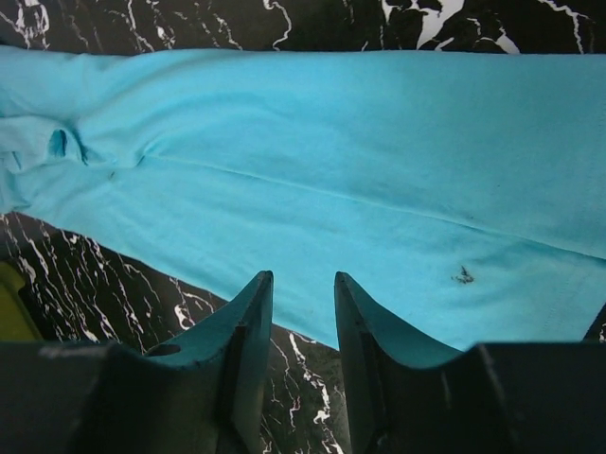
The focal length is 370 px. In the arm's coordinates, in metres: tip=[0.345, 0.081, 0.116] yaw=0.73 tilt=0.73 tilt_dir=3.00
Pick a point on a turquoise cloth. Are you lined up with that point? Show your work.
Turquoise cloth: pixel (434, 175)
Where the gripper would land if lowered straight down: (386, 213)
Offset right in the image ≈ 0.028 m
Offset up in the image ≈ 0.026 m
Image right, in the arm's axes = (cos(yaw), sin(yaw)) = (cos(0.73), sin(0.73)) = (0.745, 0.667)
Image up, in the arm's axes = (-sin(yaw), cos(yaw)) = (-0.667, 0.745)
Move = offset right × image right + offset up × image up = 0.028 × (0.745, 0.667) + 0.026 × (-0.667, 0.745) = (0.004, 0.038) m
Goal = tip + move = (0.345, 0.081) + (0.004, 0.038) = (0.349, 0.119) m
Distance to move = √(0.004² + 0.038²) = 0.038 m
Lined up (within 0.02 m)? 0.038 ≥ 0.02, so no
